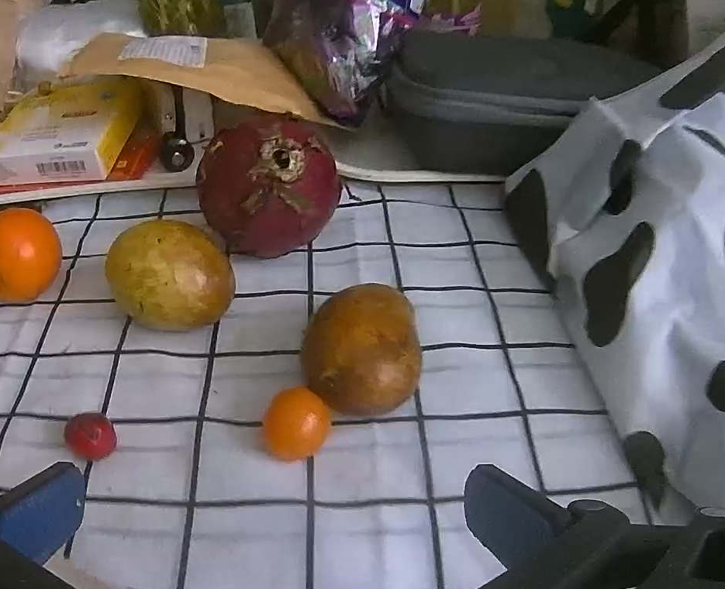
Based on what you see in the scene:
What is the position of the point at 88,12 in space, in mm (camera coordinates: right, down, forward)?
(-237, -262, 441)

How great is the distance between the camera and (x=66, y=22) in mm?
428

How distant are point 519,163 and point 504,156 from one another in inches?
0.42

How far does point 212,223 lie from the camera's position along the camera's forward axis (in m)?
0.292

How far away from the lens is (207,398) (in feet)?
0.801

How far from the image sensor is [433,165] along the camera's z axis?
0.356m

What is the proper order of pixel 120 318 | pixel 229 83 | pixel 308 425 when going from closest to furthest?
pixel 308 425
pixel 120 318
pixel 229 83

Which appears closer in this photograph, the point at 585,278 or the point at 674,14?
the point at 585,278

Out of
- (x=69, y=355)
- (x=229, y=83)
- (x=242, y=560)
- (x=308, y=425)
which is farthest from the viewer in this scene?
(x=229, y=83)

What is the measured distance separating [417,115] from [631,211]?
5.47 inches

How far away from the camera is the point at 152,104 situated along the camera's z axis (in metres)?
0.409

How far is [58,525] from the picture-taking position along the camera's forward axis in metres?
0.098

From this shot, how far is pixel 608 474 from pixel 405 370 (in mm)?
99

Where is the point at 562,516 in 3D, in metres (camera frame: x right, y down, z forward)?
(0.036, 0.038, 0.093)

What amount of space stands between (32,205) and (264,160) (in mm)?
194

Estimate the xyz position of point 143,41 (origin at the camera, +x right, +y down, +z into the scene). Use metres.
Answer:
(-0.154, -0.189, 0.376)

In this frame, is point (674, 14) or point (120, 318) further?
point (674, 14)

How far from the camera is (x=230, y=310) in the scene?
286mm

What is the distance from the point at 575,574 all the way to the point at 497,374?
0.194m

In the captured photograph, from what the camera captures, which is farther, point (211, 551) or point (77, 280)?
point (77, 280)

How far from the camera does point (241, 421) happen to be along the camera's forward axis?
0.236 metres

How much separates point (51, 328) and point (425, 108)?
24.4 cm

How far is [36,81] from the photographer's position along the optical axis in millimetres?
406
